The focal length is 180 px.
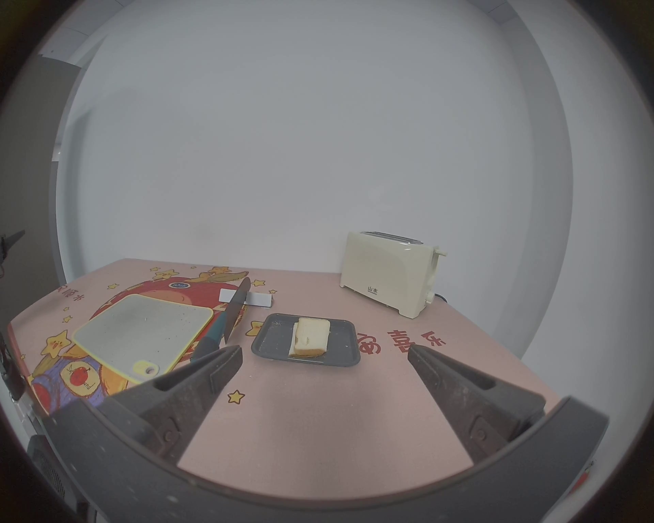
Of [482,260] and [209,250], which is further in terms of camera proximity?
[482,260]

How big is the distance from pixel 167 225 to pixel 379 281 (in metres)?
0.739

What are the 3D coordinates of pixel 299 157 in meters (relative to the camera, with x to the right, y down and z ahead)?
(-0.088, -0.333, 0.511)

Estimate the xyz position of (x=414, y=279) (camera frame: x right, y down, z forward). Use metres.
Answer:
(0.188, 0.039, 0.355)

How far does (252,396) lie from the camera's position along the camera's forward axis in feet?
0.537

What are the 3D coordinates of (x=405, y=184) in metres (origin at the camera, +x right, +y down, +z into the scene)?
(0.280, -0.274, 0.566)

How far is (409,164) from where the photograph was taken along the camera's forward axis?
0.549m

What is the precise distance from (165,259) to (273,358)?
640 mm

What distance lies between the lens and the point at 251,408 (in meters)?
0.148

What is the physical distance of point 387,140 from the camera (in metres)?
0.522

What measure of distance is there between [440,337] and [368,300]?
20.0cm

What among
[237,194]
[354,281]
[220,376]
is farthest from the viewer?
[237,194]

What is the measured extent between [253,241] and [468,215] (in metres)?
0.867

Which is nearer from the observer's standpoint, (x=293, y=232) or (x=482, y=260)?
(x=293, y=232)

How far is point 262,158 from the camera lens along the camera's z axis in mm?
498

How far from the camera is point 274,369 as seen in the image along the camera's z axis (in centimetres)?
21.0

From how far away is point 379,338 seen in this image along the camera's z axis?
11.80 inches

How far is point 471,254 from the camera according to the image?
2.181ft

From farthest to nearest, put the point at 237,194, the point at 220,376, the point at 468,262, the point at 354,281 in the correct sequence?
the point at 468,262 → the point at 237,194 → the point at 354,281 → the point at 220,376

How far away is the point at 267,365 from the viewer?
0.703ft

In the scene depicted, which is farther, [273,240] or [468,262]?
[468,262]

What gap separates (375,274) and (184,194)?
673 mm

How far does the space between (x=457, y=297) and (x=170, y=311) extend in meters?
0.940
